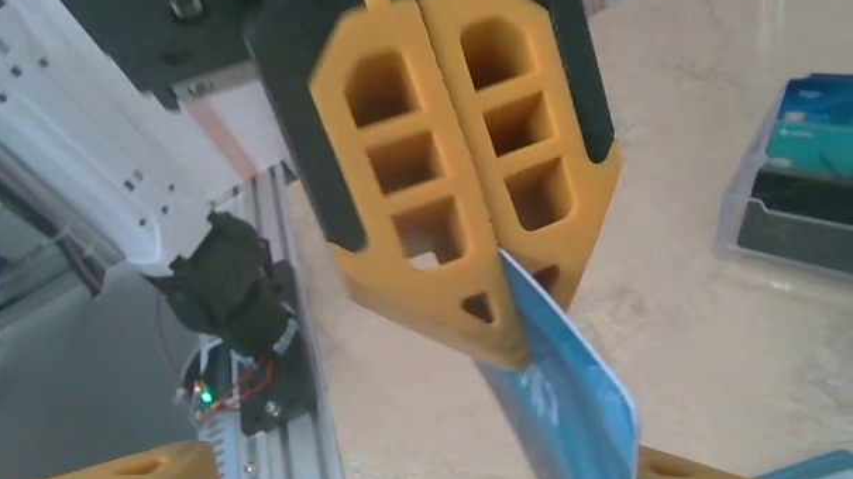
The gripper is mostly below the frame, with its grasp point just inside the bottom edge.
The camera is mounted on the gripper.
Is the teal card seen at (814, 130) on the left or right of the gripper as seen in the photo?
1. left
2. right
2
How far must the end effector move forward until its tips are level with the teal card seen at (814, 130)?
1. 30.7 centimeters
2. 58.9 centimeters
1
